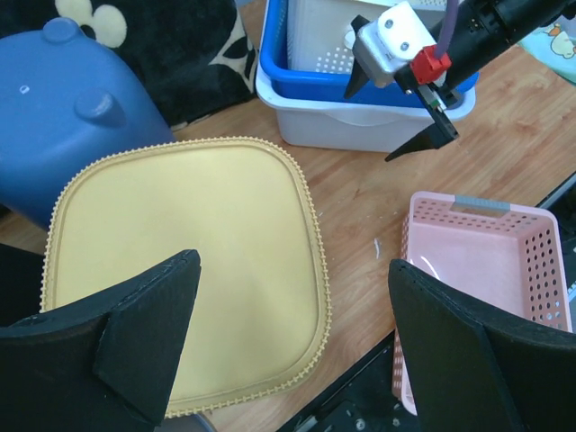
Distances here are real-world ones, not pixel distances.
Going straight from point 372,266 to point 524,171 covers 338 mm.
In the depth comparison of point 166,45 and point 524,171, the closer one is point 166,45.
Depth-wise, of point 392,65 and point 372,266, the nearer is point 392,65.
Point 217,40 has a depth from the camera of 553 mm.
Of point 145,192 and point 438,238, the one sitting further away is point 438,238.
